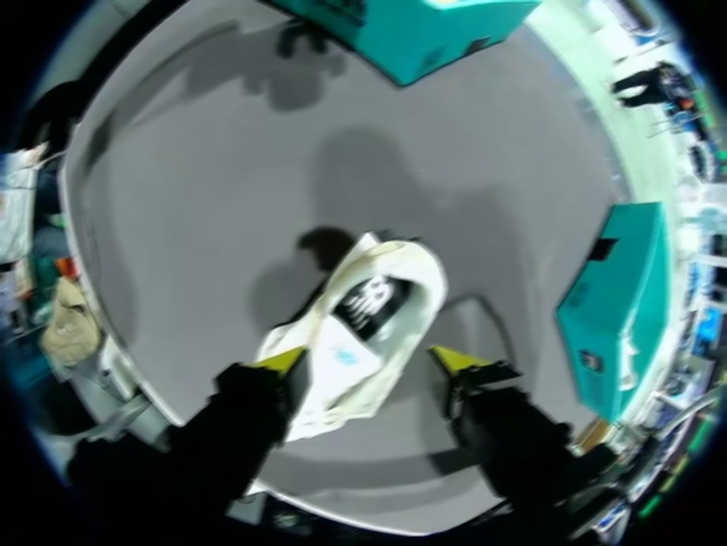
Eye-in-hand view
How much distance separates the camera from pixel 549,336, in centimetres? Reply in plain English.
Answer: Pixel 549,336 has a depth from the camera of 30.5 cm.
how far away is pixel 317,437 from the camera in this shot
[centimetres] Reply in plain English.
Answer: The camera's distance to pixel 317,437 comes out to 28.1 cm.
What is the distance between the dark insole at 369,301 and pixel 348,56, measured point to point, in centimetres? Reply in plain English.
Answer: The distance separating the dark insole at 369,301 and pixel 348,56 is roughly 31.4 cm.
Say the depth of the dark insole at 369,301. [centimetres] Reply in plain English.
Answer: The camera is separated from the dark insole at 369,301 by 22.6 cm.
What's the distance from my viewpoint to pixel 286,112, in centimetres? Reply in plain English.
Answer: The distance from the camera to pixel 286,112 is 23.7 cm.
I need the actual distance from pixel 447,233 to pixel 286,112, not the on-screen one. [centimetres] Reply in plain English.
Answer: distance from pixel 447,233 to pixel 286,112 is roughly 24.2 cm
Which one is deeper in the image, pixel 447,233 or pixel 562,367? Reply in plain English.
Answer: Of the pair pixel 562,367 and pixel 447,233, the one farther out is pixel 562,367.
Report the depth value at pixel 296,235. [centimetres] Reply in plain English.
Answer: In this image, the depth of pixel 296,235 is roughly 25.3 cm.
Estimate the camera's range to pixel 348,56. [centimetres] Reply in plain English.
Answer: The distance between the lens and pixel 348,56 is 23.5 cm.
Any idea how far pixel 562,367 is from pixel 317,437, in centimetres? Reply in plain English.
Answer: A string stretched from pixel 562,367 to pixel 317,437 would measure 45.5 cm.
